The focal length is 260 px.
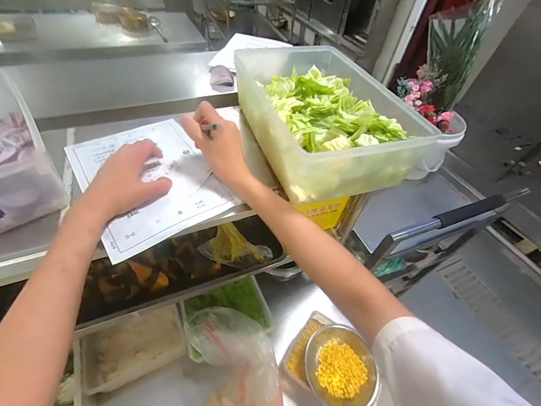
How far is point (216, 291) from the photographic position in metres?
0.865

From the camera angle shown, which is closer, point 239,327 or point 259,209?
point 259,209

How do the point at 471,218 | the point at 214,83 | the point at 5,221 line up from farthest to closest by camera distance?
the point at 471,218
the point at 214,83
the point at 5,221

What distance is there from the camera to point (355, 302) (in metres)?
0.323

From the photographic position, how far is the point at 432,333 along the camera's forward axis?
27.1cm

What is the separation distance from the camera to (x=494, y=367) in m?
1.797

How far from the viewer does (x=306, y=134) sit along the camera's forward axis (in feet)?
1.359

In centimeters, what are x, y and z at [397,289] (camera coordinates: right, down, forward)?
(71.7, 48.7, 144.8)

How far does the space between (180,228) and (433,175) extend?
1079 mm

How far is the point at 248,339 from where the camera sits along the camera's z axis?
0.695m

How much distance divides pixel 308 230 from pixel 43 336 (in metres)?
0.306

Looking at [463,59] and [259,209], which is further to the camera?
[463,59]

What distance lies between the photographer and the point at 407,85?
0.996m

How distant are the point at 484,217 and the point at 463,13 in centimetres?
73.3

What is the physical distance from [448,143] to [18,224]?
114.2 cm

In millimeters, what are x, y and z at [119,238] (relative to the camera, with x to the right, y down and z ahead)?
(-214, 51, 362)

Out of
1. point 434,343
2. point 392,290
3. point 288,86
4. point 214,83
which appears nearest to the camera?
point 434,343

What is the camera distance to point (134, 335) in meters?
0.762

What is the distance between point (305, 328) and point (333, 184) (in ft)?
1.959

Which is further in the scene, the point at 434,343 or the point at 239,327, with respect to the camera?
the point at 239,327

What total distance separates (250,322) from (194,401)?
26.4cm

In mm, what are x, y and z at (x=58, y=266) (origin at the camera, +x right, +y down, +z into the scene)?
(-228, 69, 275)

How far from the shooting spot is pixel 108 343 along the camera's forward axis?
75.4 cm
